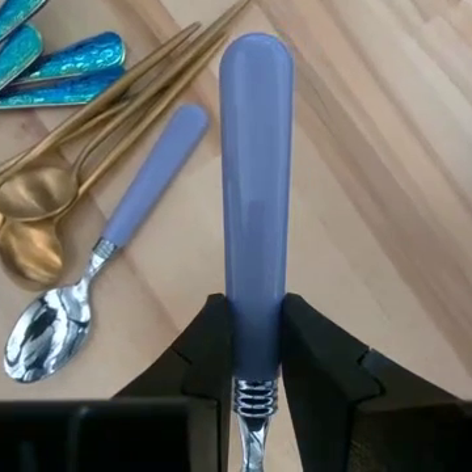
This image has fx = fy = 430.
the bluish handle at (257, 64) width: 15 millimeters
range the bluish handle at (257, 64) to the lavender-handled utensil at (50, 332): 171 millimeters
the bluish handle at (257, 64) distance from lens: 95 millimeters
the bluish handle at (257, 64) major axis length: 79 millimeters
